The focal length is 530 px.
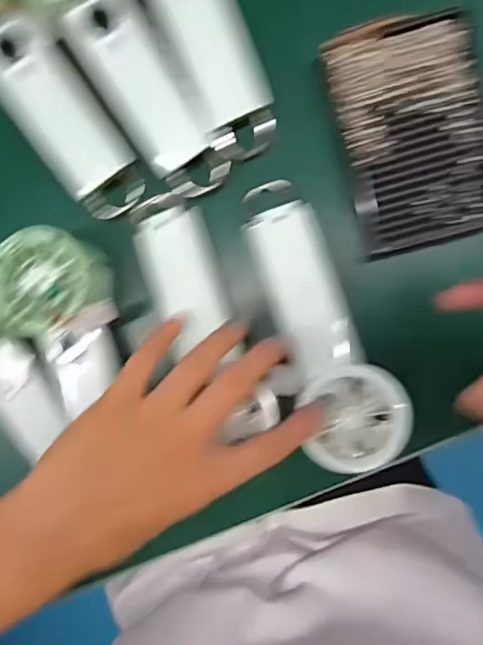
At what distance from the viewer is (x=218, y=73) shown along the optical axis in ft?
1.181

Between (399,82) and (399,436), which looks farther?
(399,82)

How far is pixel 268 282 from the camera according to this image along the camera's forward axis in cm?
35.2

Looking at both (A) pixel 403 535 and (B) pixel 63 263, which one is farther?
(A) pixel 403 535

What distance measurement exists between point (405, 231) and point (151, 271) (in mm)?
173

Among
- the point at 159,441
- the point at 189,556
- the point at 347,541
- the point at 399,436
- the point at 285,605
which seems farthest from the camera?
the point at 189,556

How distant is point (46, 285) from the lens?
0.343 metres

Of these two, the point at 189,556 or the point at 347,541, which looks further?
the point at 189,556

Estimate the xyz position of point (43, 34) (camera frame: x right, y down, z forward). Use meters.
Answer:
(-0.127, -0.184, 0.348)

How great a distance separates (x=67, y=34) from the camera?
1.146 feet

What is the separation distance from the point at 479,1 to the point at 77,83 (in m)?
0.775

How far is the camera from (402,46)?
357 mm

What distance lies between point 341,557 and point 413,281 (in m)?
0.224

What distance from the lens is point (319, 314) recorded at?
1.147 ft

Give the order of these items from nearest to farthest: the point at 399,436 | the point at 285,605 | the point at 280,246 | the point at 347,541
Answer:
the point at 399,436 < the point at 280,246 < the point at 285,605 < the point at 347,541

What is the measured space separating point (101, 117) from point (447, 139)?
0.762 ft

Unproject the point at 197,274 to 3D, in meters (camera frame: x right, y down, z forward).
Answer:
(-0.031, -0.032, 0.364)

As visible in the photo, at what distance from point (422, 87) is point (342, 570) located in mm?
348

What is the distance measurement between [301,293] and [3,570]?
23.1 cm

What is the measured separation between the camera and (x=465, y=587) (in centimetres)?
36.8

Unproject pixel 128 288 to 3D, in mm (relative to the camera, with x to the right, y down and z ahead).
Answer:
(-91, -27, 427)

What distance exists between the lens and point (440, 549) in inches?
15.80

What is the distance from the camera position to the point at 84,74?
1.183ft
